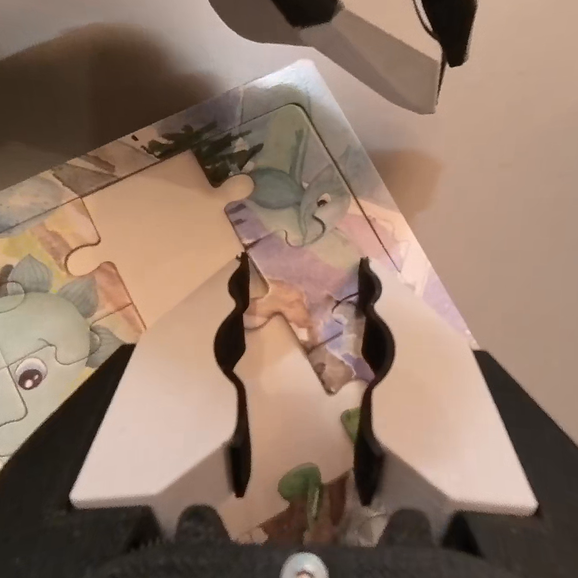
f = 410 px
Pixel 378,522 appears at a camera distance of 0.14 metres.
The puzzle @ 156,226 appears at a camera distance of 0.16 metres.
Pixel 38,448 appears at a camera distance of 0.07 metres.
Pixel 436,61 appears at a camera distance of 0.12 metres.
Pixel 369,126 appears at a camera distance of 0.17 metres.
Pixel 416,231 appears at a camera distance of 0.16 metres.
